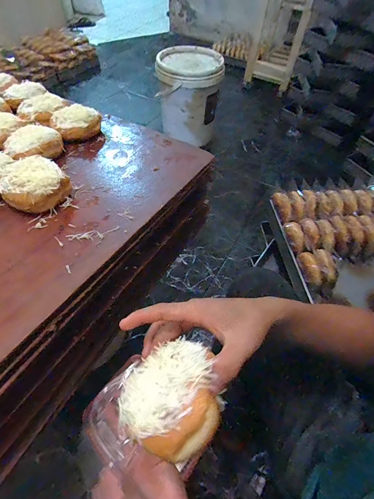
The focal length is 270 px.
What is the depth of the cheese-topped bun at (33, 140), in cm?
45.8
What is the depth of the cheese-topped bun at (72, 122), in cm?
51.8
